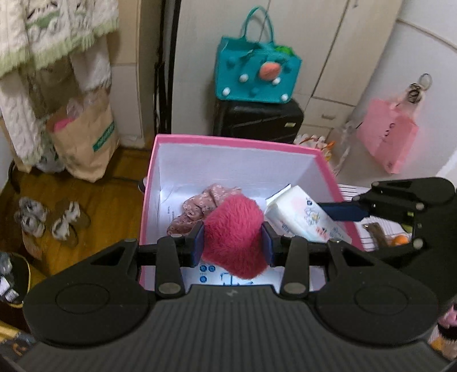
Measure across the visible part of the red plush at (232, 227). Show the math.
True size ≈ 5.8 cm
Endpoints: (230, 195), (235, 275)
Size in pixels = √((235 - 230)² + (275 - 195)²) = 80 px
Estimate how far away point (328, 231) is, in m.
0.159
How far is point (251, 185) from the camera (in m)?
0.282
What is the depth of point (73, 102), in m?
0.679
